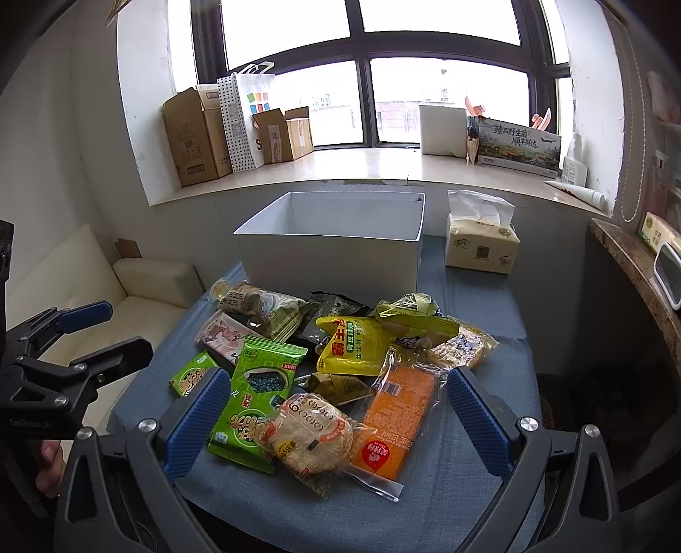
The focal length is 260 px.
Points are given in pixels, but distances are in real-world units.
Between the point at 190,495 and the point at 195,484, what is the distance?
1.5 cm

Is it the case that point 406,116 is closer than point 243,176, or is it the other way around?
point 243,176

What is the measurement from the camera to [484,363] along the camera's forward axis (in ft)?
0.946

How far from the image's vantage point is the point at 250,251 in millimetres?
403

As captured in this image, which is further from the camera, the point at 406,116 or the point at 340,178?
the point at 406,116

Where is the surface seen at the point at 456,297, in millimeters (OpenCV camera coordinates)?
(195, 5, 392)

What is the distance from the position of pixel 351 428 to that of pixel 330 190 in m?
0.505

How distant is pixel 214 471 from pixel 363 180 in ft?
1.909

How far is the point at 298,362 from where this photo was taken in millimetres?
280

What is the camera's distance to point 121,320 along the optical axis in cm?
87.0

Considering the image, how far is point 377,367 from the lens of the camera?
286mm

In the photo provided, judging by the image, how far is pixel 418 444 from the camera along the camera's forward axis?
228 mm

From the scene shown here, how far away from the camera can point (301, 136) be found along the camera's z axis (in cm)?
88.4

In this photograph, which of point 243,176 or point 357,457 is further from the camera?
point 243,176

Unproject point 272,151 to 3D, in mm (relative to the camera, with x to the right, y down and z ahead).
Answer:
(-236, -536, 854)

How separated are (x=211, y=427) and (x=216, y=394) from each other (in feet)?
0.047

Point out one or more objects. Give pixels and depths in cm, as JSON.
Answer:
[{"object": "tissue pack", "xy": [481, 243], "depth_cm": 40.4}, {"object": "orange pack", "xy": [396, 421], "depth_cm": 23.4}, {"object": "yellow pack", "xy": [353, 345], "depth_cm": 29.3}, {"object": "round rice cracker pack", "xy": [311, 438], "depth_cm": 21.3}]

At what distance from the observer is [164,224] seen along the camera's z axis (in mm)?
812
